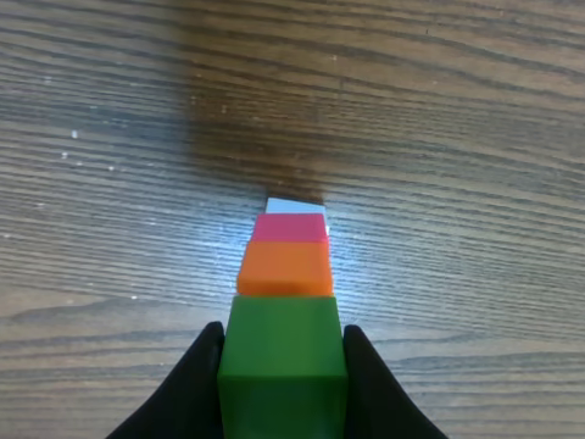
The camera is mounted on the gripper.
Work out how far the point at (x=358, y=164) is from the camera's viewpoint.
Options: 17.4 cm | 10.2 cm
17.4 cm
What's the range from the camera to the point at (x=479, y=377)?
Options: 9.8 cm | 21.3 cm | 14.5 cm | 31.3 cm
21.3 cm
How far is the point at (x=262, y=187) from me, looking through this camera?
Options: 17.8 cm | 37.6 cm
17.8 cm
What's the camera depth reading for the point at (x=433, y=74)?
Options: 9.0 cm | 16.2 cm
16.2 cm
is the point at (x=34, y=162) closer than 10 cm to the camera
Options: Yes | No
No
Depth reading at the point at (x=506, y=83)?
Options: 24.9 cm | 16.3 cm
16.3 cm
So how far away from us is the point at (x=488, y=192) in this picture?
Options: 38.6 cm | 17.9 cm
17.9 cm
